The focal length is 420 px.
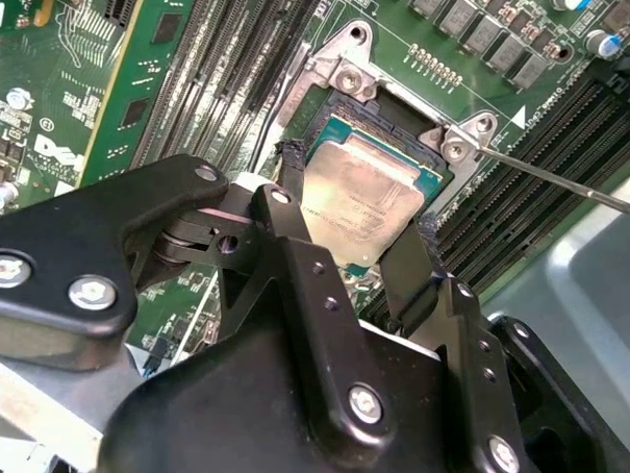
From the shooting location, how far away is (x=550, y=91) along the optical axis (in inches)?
5.59

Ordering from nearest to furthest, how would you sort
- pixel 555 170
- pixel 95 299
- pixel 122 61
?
pixel 95 299 < pixel 122 61 < pixel 555 170

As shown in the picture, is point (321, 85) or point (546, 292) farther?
point (546, 292)

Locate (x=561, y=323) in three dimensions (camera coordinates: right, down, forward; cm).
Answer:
(9.6, 3.4, 15.9)

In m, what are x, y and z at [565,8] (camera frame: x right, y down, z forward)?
(0.077, -0.070, 0.124)

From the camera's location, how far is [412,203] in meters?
0.145

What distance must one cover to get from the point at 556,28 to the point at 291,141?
94mm

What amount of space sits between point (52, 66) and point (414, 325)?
15.1 centimetres

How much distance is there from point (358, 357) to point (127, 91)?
105 millimetres

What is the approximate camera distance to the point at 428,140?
15.1 centimetres

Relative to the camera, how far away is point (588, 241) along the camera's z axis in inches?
6.60

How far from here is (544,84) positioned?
0.141 meters

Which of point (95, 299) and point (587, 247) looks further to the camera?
point (587, 247)

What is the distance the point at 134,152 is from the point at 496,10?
133 mm

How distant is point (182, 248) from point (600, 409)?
0.456ft

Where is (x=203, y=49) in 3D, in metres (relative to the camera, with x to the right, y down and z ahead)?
(-0.037, -0.062, 0.136)

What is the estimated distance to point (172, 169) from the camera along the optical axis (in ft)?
0.325

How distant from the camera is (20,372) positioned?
0.057 metres

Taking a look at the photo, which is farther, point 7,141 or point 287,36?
point 7,141

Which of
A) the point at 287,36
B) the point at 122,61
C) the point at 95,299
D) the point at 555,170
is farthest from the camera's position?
the point at 555,170

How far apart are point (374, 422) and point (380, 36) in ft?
0.391

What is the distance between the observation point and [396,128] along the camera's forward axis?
0.148 metres

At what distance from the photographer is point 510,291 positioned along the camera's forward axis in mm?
187
